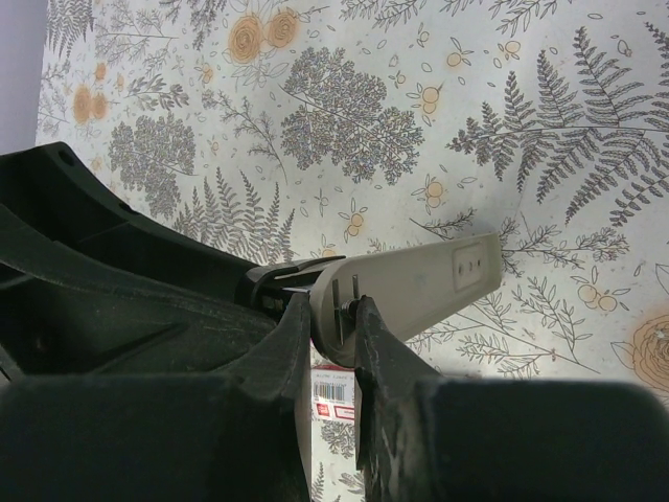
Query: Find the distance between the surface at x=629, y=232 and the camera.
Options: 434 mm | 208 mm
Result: 208 mm
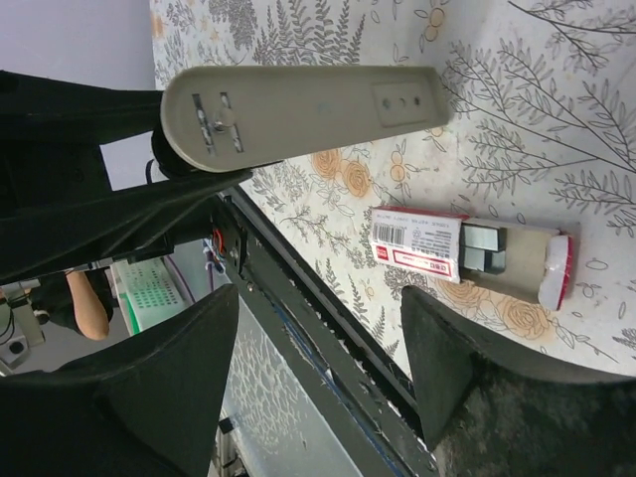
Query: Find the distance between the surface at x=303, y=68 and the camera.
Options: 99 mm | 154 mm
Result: 154 mm
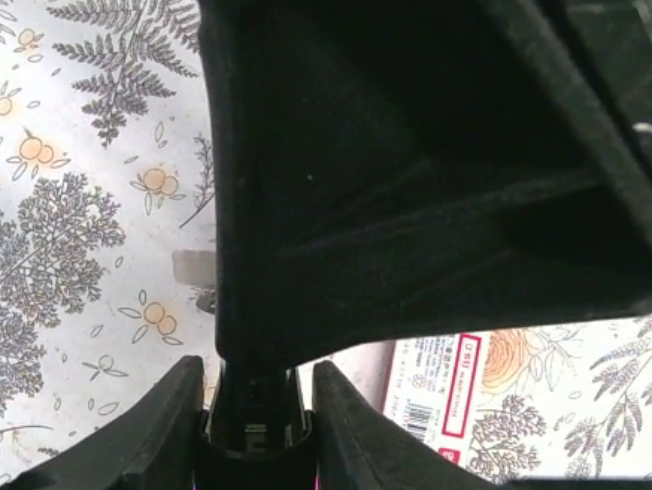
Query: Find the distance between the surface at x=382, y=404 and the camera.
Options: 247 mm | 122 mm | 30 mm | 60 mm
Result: 247 mm
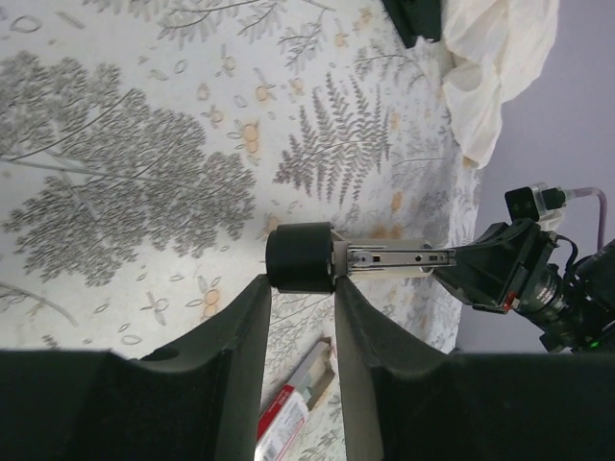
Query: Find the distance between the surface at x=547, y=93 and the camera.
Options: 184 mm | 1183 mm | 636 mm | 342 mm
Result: 636 mm
